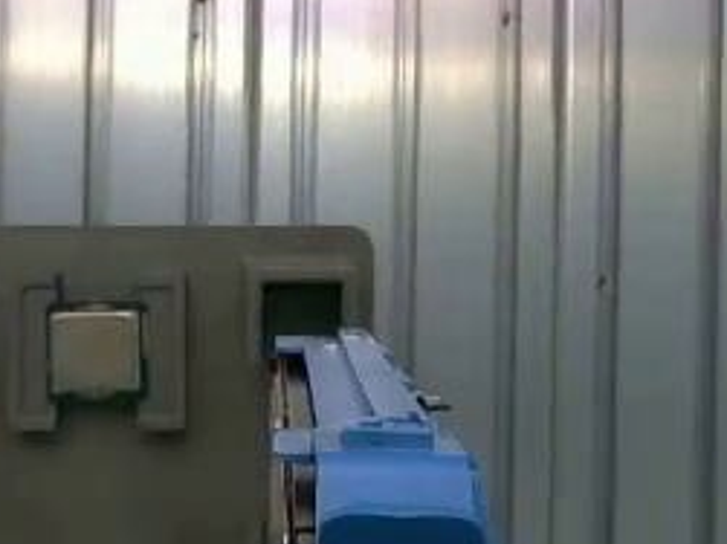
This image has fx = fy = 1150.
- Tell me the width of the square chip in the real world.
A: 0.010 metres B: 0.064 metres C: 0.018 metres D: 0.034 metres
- D
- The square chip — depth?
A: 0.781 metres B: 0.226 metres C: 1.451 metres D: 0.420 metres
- D
